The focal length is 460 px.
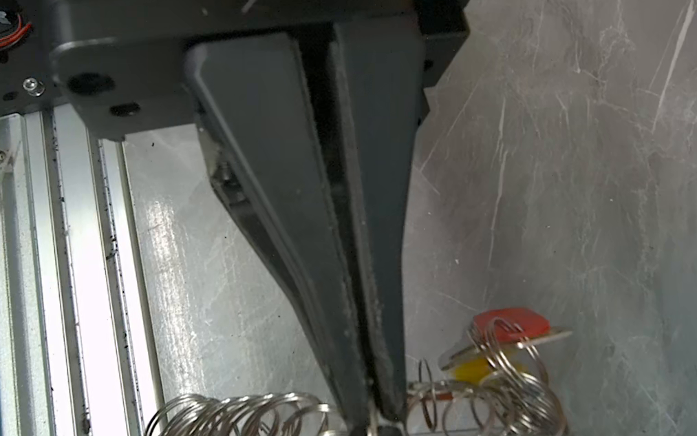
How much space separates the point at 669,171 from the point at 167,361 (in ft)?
1.21

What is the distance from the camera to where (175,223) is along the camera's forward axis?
0.32 meters

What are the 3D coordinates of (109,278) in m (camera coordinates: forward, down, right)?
(0.319, 0.036, -0.157)

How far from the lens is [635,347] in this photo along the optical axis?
0.30 m

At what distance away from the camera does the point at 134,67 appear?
0.09 metres

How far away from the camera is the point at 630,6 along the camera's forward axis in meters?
0.37

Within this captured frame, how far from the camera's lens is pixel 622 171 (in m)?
0.33

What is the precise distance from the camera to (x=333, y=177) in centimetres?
10.9

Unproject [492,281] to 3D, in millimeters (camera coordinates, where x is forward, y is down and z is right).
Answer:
(312, 39, 98)

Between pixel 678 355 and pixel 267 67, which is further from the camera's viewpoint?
pixel 678 355

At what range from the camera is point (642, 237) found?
318 mm

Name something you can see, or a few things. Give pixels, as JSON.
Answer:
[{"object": "red tag", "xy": [508, 322]}, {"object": "keyring", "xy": [230, 430]}, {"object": "yellow tag", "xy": [473, 369]}]

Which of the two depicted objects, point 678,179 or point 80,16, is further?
point 678,179

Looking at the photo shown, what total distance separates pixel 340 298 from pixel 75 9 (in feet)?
0.23

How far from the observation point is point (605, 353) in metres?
0.30

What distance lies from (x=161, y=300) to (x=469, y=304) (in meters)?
0.20

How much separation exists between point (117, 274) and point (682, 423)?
374 millimetres

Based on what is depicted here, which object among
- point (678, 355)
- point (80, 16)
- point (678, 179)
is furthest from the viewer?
point (678, 179)
